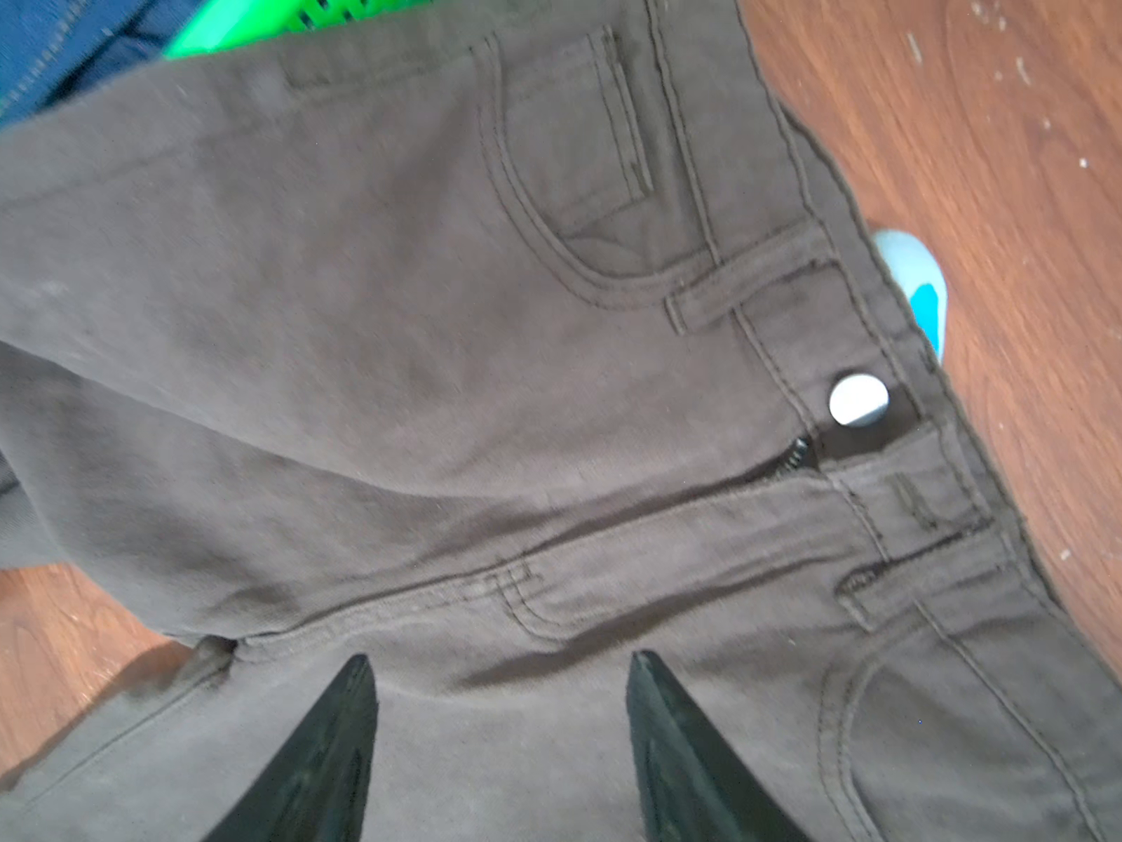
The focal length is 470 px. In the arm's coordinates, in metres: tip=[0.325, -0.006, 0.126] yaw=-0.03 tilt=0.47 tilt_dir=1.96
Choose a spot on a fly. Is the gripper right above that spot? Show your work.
Fly: at (585, 520)
Going straight down, the gripper lands at: (567, 538)
Offset right in the picture ≈ 0.007 m
Offset up in the picture ≈ 0.008 m
Picture right, in the arm's axes = (cos(yaw), sin(yaw)) = (cos(-0.03), sin(-0.03)) = (1.000, -0.030)
Picture up, in the arm's axes = (-sin(yaw), cos(yaw)) = (0.030, 1.000)
Move = offset right · picture right + offset up · picture up = 0.007 · (1.000, -0.030) + 0.008 · (0.030, 1.000) = (0.007, 0.008) m
Goal = tip + move = (0.325, -0.006) + (0.007, 0.008) = (0.332, 0.002) m
Length of the move = √(0.007² + 0.008²) = 0.011 m
Lined up (within 0.02 m)? 0.011 < 0.02, so yes
